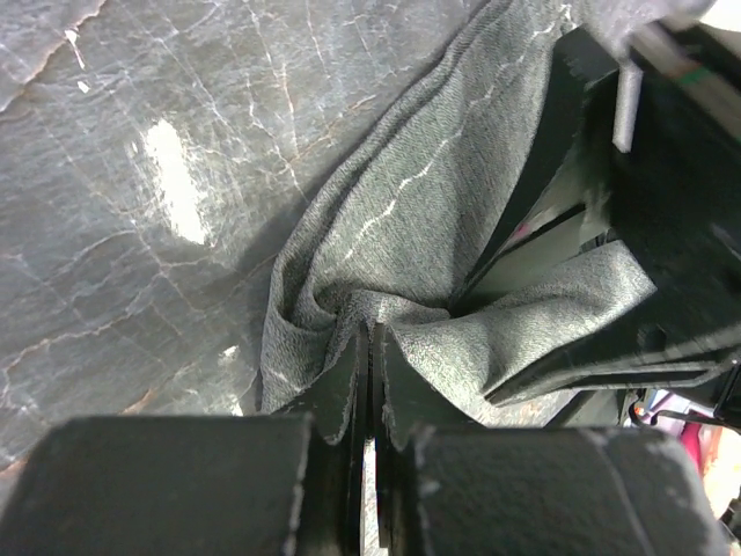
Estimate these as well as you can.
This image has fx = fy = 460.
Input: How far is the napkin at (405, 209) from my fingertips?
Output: 5.2 centimetres
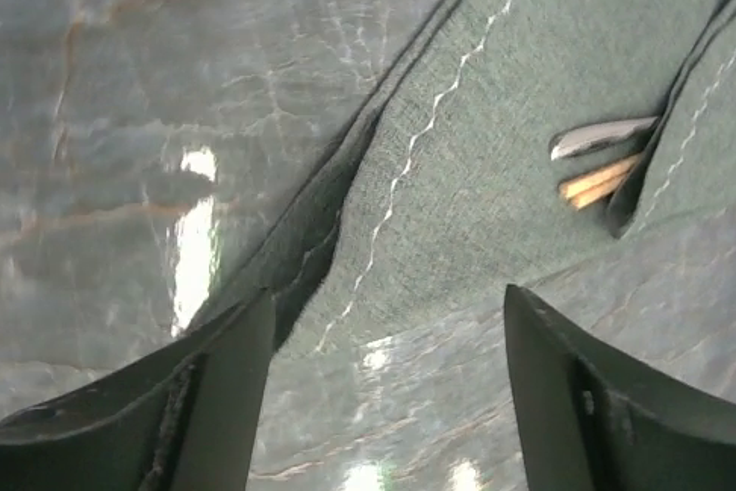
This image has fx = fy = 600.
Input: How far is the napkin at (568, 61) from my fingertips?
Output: 21.9 centimetres
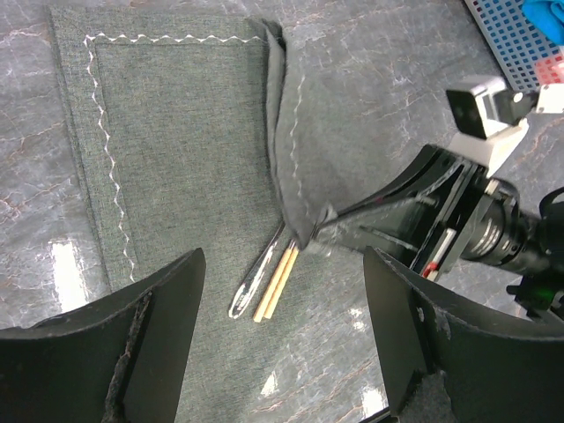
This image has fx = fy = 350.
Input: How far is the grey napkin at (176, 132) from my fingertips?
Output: 21.9 centimetres
